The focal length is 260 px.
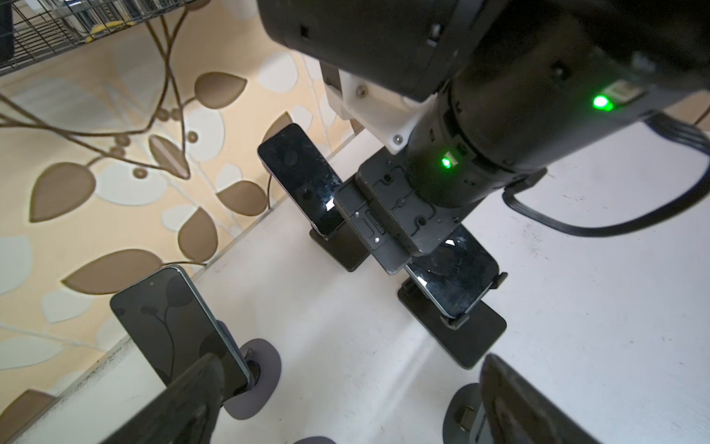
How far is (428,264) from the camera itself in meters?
0.247

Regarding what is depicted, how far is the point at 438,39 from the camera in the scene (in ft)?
0.228

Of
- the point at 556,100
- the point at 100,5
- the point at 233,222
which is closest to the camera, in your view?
the point at 556,100

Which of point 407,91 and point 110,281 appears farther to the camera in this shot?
point 110,281

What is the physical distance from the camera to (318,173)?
0.364 meters

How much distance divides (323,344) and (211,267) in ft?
0.890

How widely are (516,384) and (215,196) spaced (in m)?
0.510

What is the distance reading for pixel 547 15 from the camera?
64mm

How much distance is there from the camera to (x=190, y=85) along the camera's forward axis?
15.22 inches

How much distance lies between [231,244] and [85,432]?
1.009 ft

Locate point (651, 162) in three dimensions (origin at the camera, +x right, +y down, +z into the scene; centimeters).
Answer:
(42.7, -8.1, 37.9)

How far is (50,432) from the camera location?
36.3 centimetres

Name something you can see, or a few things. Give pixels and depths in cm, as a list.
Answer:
- black phone stand (476,339): 29.5 cm

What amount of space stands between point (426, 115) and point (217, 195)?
1.482ft

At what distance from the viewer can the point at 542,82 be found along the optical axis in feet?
0.236

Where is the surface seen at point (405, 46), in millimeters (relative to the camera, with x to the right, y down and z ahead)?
(14, -45, 72)

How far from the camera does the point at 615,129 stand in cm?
7.4

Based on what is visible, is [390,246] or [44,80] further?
[44,80]
